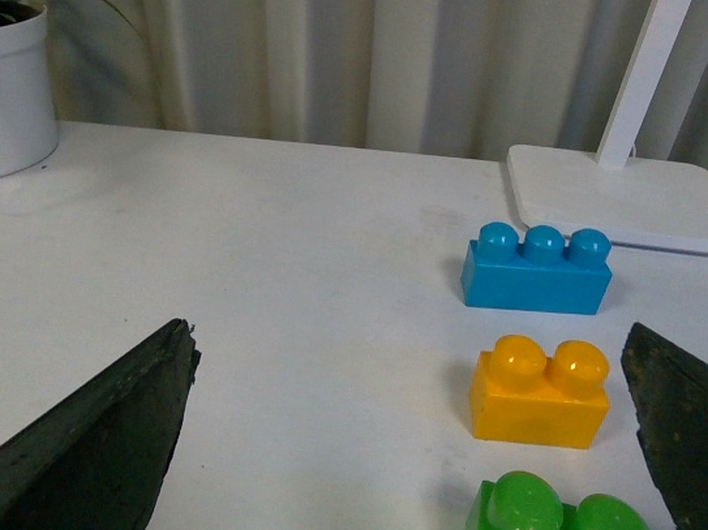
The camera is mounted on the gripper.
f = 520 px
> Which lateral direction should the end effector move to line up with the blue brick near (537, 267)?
right
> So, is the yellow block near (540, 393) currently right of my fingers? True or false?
True.
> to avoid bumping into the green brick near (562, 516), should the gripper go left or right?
left
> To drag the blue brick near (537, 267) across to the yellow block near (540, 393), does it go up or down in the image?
down
